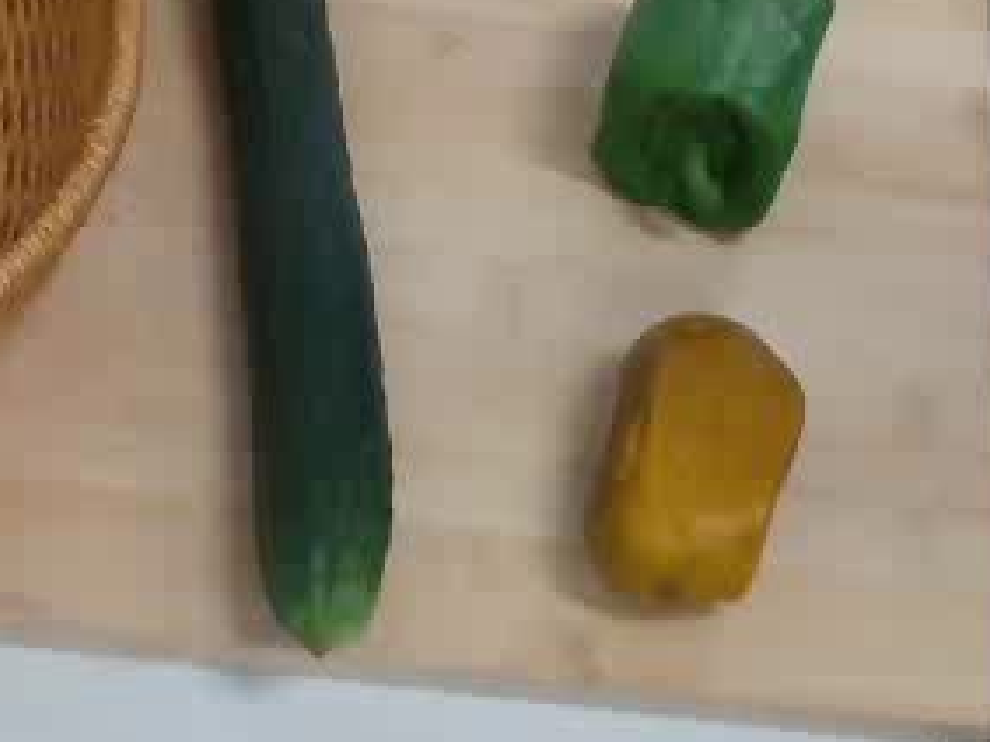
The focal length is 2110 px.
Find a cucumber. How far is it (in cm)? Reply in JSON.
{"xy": [302, 204], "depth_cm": 63.6}
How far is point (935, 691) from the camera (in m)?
0.641
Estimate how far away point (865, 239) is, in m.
0.705
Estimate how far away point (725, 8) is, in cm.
65.6
